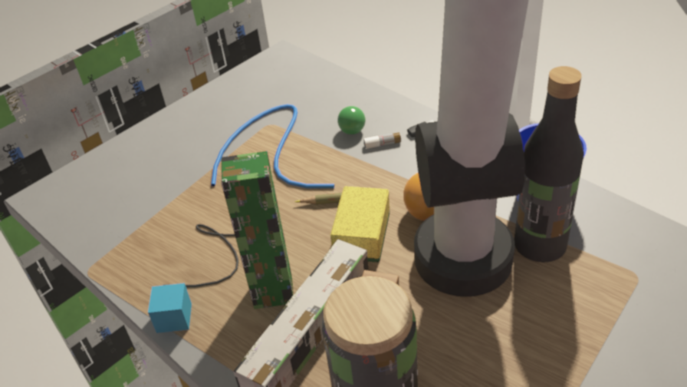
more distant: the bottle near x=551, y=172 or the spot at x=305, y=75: The spot at x=305, y=75
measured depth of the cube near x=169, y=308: 765 millimeters
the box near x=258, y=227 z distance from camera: 717 millimeters
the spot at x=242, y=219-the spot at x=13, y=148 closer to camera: The spot at x=242, y=219
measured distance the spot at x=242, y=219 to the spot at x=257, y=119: 377 millimeters
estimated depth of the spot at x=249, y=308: 803 millimeters
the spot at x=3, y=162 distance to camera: 1013 millimeters
